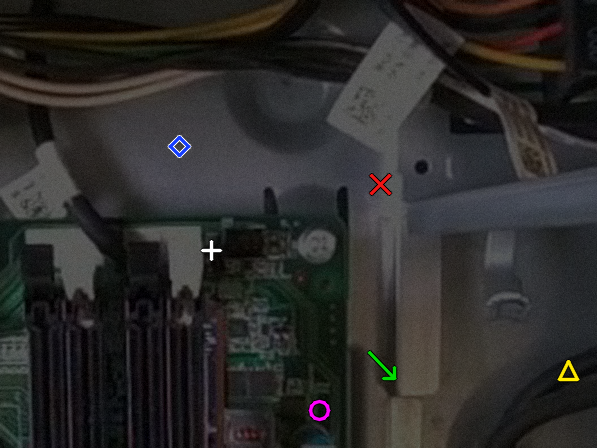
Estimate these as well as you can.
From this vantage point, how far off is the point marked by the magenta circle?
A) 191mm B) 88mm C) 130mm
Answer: A) 191mm
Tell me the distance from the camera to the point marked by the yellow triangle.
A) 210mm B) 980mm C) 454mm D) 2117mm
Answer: A) 210mm
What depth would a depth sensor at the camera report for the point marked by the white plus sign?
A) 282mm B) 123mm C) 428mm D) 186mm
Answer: D) 186mm
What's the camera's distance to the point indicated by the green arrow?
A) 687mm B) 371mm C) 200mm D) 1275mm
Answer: C) 200mm
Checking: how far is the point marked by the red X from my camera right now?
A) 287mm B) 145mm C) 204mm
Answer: C) 204mm
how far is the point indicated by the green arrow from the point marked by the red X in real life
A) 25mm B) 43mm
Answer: B) 43mm
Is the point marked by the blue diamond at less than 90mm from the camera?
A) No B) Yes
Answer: A) No
